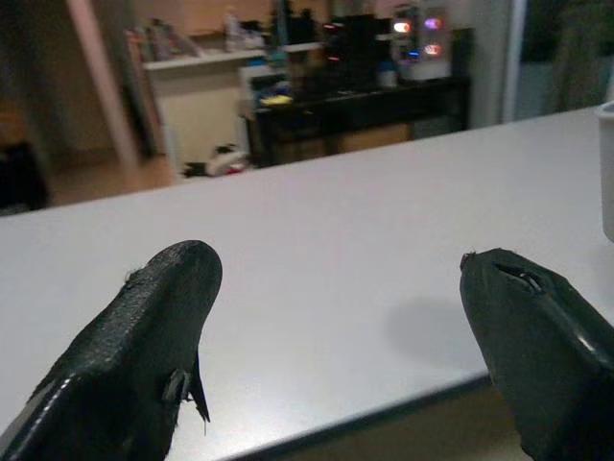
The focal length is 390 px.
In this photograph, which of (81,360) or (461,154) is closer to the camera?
(81,360)

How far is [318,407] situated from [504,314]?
0.759ft

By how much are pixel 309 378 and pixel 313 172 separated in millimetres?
574

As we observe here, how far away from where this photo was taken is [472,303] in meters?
0.09

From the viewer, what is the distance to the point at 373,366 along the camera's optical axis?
311mm

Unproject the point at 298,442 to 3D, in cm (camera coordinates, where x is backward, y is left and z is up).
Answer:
(-26.0, 1.0, -13.9)

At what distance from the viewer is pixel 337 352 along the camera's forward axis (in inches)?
12.95

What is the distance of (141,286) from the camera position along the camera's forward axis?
0.07 metres

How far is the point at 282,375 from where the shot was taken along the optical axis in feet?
1.02

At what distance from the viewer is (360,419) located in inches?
10.66

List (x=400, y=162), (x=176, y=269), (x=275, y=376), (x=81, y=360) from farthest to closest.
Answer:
(x=400, y=162)
(x=275, y=376)
(x=176, y=269)
(x=81, y=360)

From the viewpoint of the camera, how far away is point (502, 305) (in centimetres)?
8.1

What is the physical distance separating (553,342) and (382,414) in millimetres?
239

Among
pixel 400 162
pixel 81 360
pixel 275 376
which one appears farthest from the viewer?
pixel 400 162

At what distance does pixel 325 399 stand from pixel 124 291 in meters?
0.24

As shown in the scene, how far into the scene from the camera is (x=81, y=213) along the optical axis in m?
0.77

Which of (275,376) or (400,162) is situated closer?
(275,376)

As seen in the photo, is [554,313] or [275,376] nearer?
[554,313]

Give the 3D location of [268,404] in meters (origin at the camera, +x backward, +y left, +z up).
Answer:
(-0.289, 0.034, -0.127)

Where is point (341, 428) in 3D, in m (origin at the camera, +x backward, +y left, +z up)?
(-0.265, -0.018, -0.133)

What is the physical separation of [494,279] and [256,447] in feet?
0.76

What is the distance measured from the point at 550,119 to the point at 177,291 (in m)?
1.08

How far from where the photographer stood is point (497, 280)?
84 millimetres
